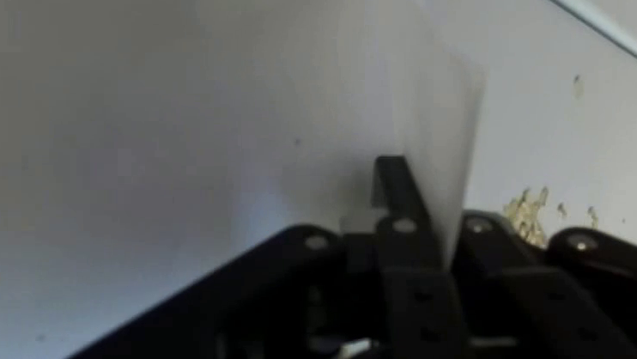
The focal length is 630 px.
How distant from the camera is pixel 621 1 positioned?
0.29 metres

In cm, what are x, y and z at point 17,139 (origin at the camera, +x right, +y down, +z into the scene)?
(-5.1, -0.7, 10.5)

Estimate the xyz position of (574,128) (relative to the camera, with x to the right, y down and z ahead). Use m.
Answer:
(0.106, -0.022, 0.267)

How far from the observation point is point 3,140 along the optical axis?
10.3cm

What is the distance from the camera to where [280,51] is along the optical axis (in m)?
0.14

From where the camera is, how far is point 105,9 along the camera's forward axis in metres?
0.11

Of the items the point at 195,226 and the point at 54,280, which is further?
the point at 195,226

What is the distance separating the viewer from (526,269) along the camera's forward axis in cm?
10.9

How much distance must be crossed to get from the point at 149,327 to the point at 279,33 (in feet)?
0.25

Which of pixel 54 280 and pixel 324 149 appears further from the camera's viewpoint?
pixel 324 149

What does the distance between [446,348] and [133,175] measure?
67 mm

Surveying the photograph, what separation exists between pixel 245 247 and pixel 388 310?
5.6 cm

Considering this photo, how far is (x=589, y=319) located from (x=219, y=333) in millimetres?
55

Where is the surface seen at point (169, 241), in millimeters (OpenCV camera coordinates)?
(-31, 13, 130)

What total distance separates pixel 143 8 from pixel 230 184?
1.67 inches

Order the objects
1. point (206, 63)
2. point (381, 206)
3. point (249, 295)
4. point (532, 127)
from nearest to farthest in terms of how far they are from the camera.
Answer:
1. point (249, 295)
2. point (206, 63)
3. point (381, 206)
4. point (532, 127)

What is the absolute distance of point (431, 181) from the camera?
148mm

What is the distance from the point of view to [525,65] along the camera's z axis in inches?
9.05

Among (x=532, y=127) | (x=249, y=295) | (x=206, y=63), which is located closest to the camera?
(x=249, y=295)

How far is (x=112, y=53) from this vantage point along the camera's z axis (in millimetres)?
115

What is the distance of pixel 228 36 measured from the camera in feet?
0.44

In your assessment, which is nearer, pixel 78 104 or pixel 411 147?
pixel 78 104

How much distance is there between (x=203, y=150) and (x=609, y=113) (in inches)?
8.92
